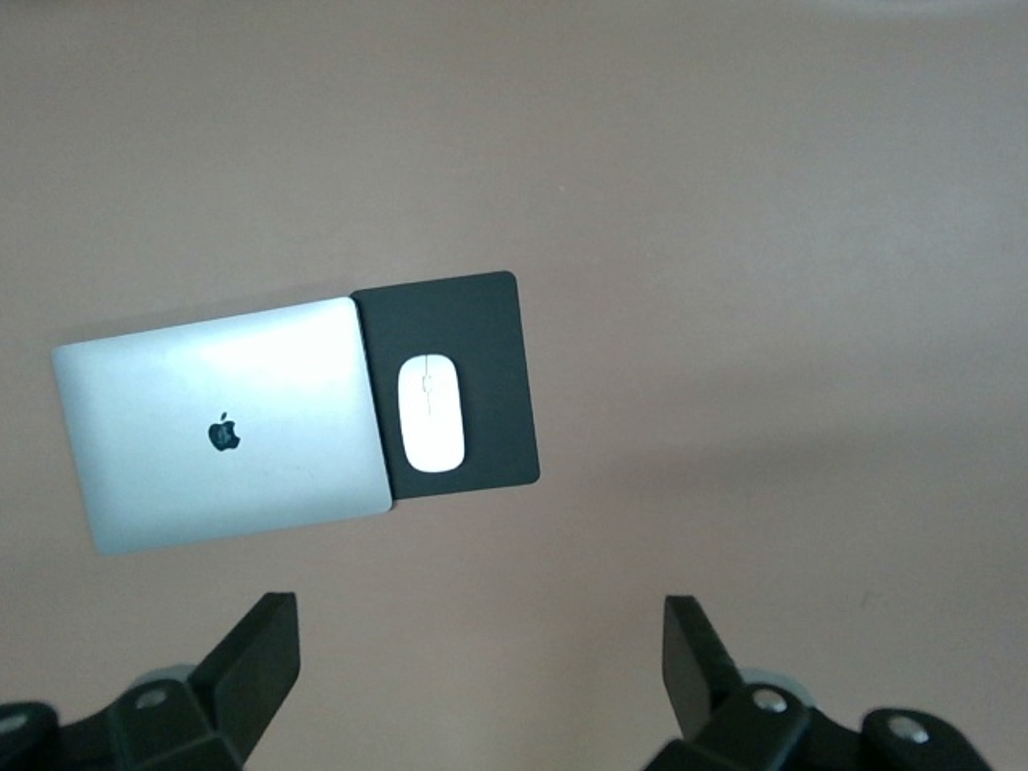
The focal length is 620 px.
Let's figure out how wide the black mat is.
[A] 15 cm
[B] 8 cm
Answer: A
What is the distance between the camera and the white mouse?
[A] 6 cm
[B] 59 cm
[C] 13 cm
[D] 28 cm
Answer: B
Can you estimate how wide the white mouse actually is?
[A] 6 cm
[B] 3 cm
[C] 10 cm
[D] 17 cm
Answer: A
what length is the white mouse
[A] 50 cm
[B] 24 cm
[C] 11 cm
Answer: C
Estimate the real-world distance between the black mat at pixel (x=498, y=322) and the closed silver laptop at pixel (x=225, y=426).
[A] 28 cm
[B] 18 cm
Answer: A
